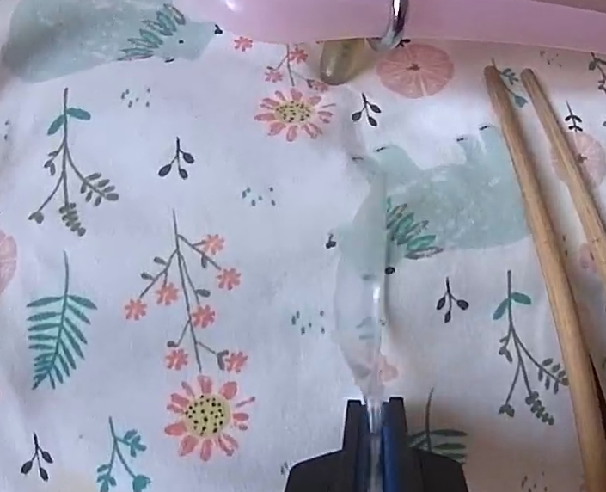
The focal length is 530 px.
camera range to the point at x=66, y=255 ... 5.0in
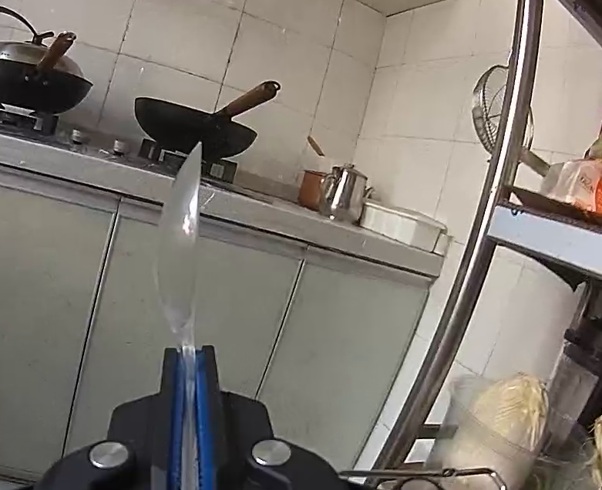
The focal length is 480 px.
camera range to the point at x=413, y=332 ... 46.7in
